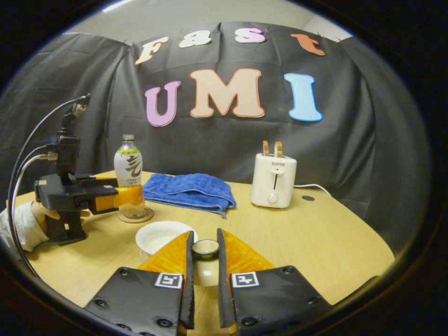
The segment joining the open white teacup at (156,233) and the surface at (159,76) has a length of 104.9 centimeters.
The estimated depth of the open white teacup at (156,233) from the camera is 18.4 centimeters.
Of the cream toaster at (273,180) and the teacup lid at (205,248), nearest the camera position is the teacup lid.
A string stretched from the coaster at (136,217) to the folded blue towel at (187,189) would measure 18.7 centimeters.
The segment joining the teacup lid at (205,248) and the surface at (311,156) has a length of 67.6 centimeters.
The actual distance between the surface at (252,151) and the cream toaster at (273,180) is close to 33.1 centimeters.
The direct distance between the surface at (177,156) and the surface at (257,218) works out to 60.8 centimeters.
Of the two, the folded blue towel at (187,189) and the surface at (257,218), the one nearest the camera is the surface at (257,218).
